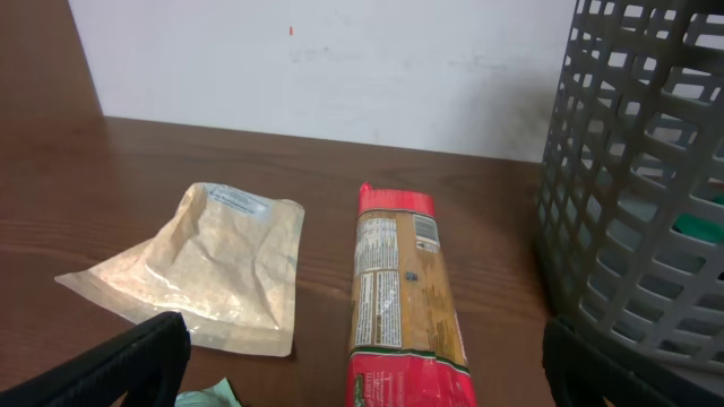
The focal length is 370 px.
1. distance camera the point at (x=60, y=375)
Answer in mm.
63 mm
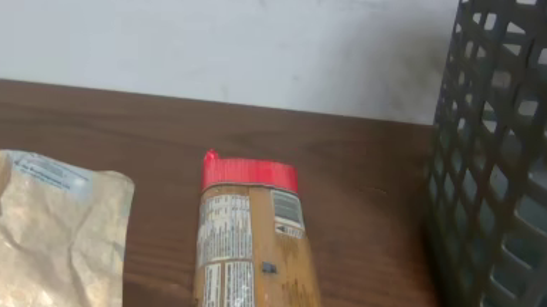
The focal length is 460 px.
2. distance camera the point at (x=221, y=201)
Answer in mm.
372 mm
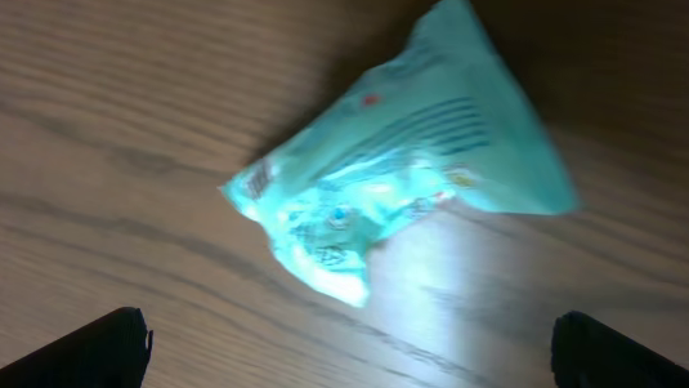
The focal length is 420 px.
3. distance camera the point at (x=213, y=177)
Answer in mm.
210 mm
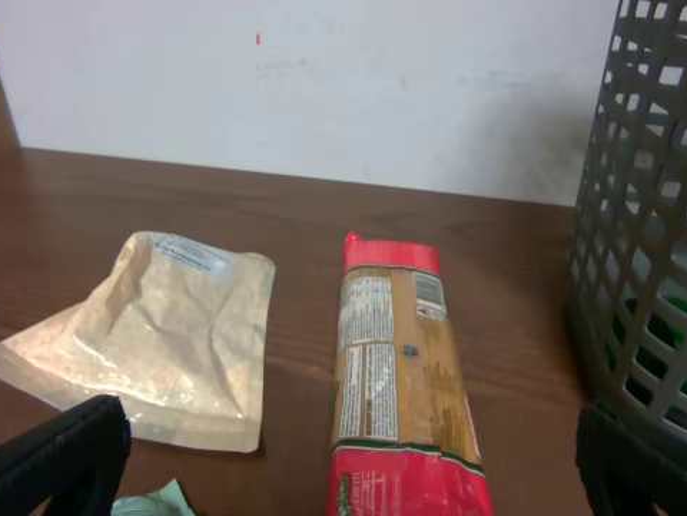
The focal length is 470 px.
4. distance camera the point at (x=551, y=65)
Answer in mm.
518 mm
